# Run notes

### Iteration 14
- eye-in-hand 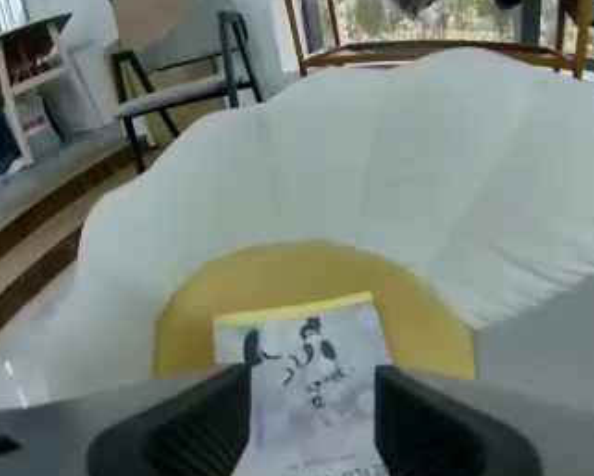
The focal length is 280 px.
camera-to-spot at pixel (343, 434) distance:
25.2 cm
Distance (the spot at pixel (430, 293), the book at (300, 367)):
20.2 cm

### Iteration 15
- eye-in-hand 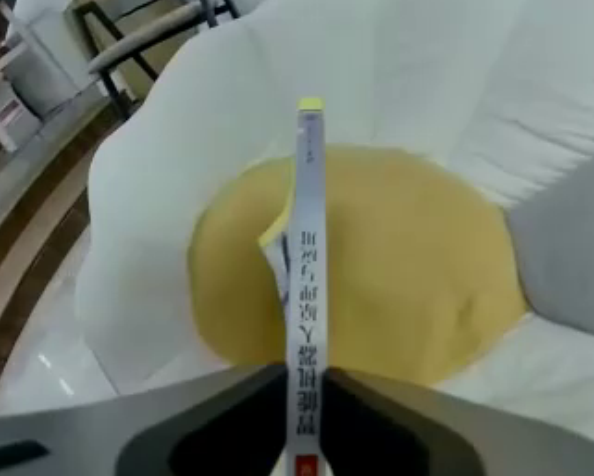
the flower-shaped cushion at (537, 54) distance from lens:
23.1 cm
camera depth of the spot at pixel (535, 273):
24.4 cm

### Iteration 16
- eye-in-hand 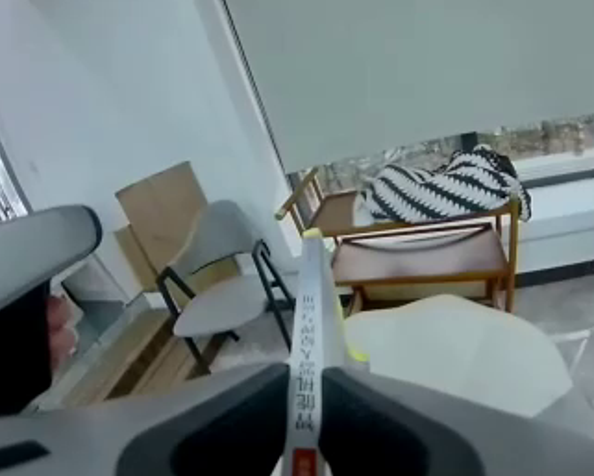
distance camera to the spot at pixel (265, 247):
115.1 cm
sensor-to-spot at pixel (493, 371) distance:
57.4 cm
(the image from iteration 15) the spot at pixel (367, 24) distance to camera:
35.8 cm
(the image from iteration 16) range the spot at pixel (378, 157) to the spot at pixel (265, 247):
77.1 cm
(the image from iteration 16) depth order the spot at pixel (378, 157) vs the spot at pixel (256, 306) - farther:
the spot at pixel (378, 157)
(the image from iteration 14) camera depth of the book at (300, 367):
29.5 cm
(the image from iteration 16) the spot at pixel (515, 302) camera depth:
112.2 cm
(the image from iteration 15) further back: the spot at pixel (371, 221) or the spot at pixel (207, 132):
the spot at pixel (207, 132)
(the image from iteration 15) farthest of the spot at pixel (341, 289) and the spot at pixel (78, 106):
the spot at pixel (78, 106)
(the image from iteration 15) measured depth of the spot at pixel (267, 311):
30.3 cm
